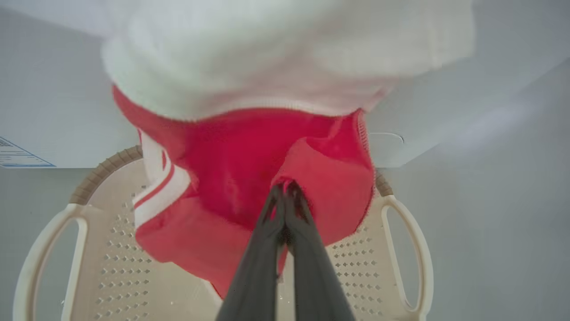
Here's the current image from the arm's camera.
From this vantage point, how far off is the surface at <78, 38> (cm)? Number only. -> 12.7
Quick one: depth of the surface at <509, 281> (cm)? Number only. -> 39.8
What's the camera's distance to the surface at <59, 265> (cm)? Number only. -> 25.8
Please determine how far apart the surface at <125, 142> and the surface at <78, 38> are. In cm, please. Number only. -> 13.2
Give an estimate of the distance between the surface at <471, 147> and the surface at <59, 265>. In cm, please. Number only. -> 81.4
For the surface at <125, 142> and the surface at <471, 147>, which is farther from the camera? -> surface at <471, 147>
Need depth of the surface at <486, 179> from the camera. In cm, please. Number only. -> 49.3
